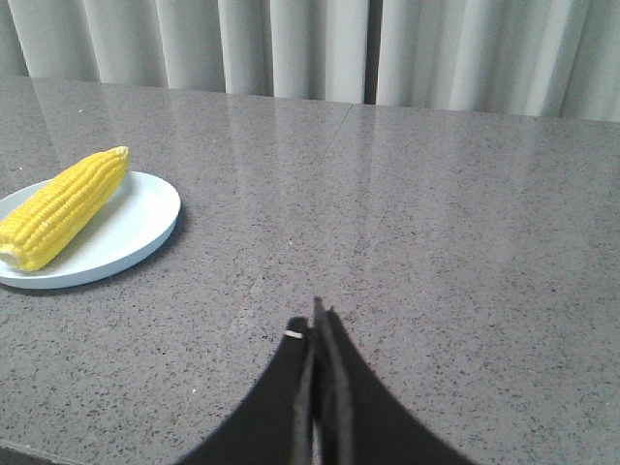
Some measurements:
Depth-wise, point x=50, y=142 or point x=234, y=72: which comes first?
point x=50, y=142
Kindly provide the distance between point x=50, y=142 and point x=234, y=72. (in metres)
0.312m
So how far away from us is point x=232, y=380 in this picture in metres?
0.311m
Camera distance of point x=129, y=102 in metres?
0.783m
Camera distance of point x=162, y=63 in metres?
0.850m
How much distance separates the camera from point x=71, y=97 in metres?
0.804m
